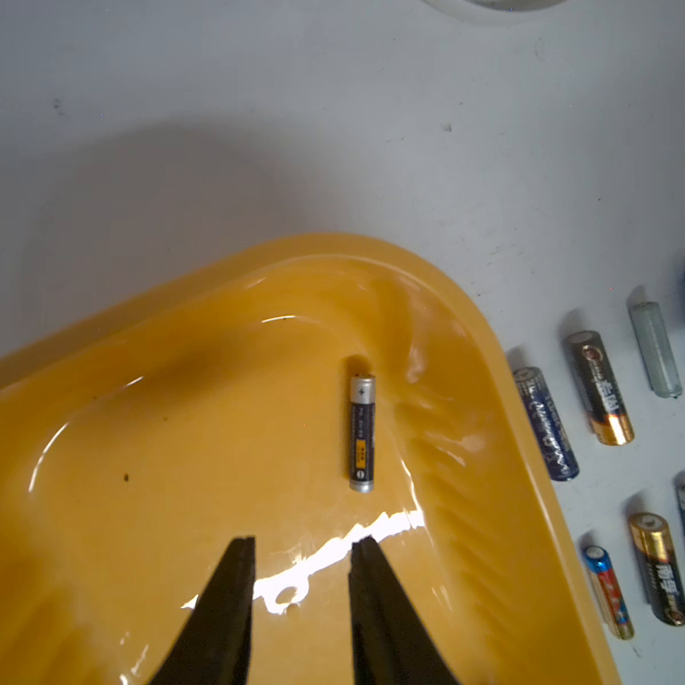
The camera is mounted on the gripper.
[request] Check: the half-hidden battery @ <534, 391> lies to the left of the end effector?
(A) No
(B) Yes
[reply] (A)
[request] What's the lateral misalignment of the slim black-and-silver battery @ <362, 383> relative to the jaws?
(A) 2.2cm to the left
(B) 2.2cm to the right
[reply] (B)
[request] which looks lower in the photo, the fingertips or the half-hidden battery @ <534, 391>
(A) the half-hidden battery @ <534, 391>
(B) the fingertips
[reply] (B)
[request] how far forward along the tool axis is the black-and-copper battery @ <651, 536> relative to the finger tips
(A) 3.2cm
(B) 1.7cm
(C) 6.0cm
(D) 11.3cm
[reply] (C)
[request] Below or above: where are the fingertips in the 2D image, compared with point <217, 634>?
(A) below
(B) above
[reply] (B)
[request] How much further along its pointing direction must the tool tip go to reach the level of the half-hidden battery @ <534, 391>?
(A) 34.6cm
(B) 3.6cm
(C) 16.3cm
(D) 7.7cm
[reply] (D)
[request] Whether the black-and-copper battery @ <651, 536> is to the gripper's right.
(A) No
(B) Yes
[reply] (B)
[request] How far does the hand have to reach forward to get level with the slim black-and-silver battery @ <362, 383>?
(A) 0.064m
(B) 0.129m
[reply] (A)
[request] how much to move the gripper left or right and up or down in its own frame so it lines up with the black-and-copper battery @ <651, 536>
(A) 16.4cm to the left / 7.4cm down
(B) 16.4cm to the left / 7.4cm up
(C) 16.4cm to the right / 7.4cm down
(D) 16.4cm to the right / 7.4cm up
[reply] (C)
